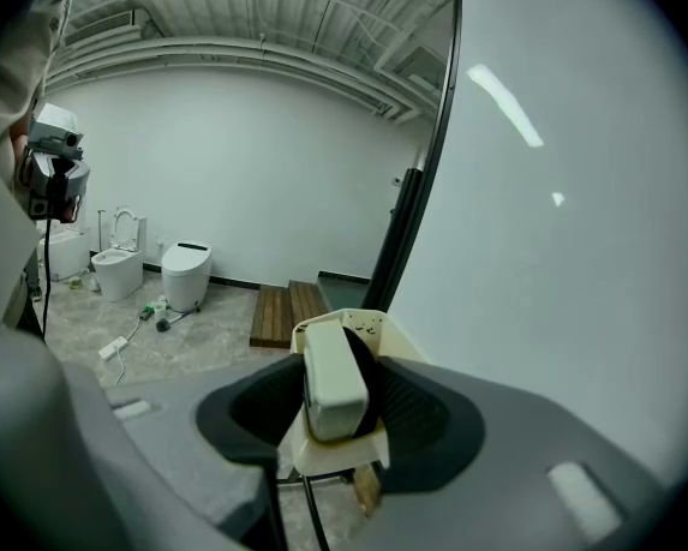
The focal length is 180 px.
Input: which of pixel (x=309, y=156) and the cream tray seen at (x=366, y=328) does the camera see from farther away
Output: pixel (x=309, y=156)
Input: which of pixel (x=438, y=323) and pixel (x=381, y=137) does the camera see from farther away
Output: pixel (x=381, y=137)
Input: which of pixel (x=258, y=247) and pixel (x=199, y=325) does the camera see from farther away
Output: pixel (x=258, y=247)
Input: How far does the camera sit from pixel (x=331, y=148) (m)?
Output: about 1.83 m
Input: Depth reading at pixel (x=197, y=123) (m)?
Output: about 1.26 m
Input: Can you measure the cream tray seen at (x=366, y=328) to pixel (x=331, y=148) (m)?
Output: about 2.25 m
